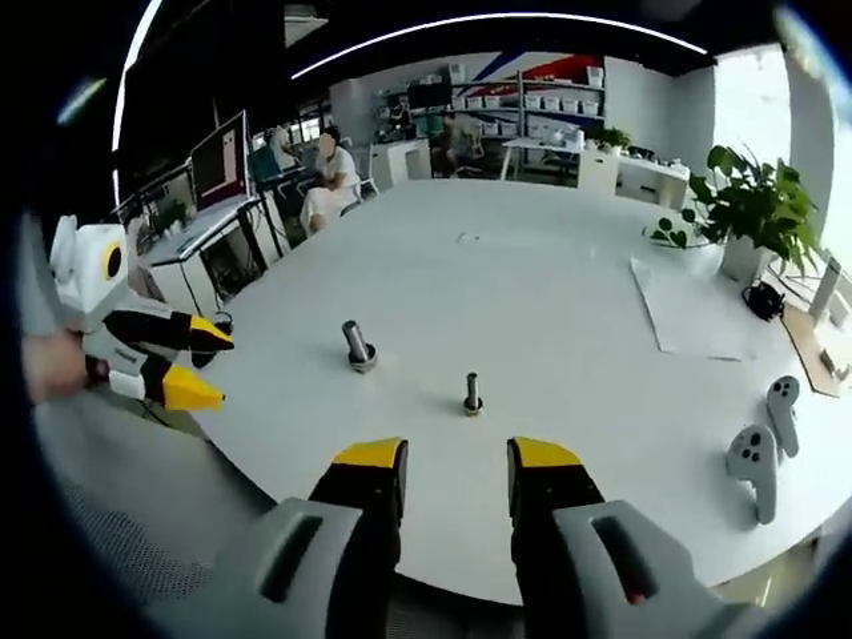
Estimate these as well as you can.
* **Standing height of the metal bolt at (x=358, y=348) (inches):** 2.6
